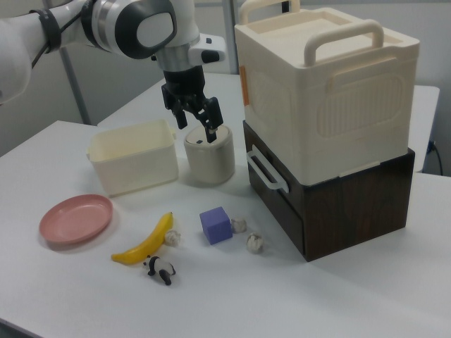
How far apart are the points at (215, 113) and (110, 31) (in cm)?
25.3
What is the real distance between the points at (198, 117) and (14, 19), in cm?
35.6
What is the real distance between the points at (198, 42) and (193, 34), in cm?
1.8
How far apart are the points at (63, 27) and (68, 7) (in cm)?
3.7
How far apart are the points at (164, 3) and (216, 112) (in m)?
0.23
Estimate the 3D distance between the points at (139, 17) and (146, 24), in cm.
1.5
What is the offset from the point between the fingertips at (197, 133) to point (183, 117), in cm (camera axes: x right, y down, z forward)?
-3.2, -3.5, 1.5
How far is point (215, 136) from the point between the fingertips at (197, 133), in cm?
5.6
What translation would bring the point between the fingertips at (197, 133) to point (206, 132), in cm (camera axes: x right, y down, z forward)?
2.2, 0.1, -5.2
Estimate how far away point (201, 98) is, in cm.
82.7
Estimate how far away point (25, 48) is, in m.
0.55
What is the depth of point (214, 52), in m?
0.76
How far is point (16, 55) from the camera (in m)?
0.54
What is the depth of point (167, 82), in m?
0.81
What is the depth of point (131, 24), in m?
0.65
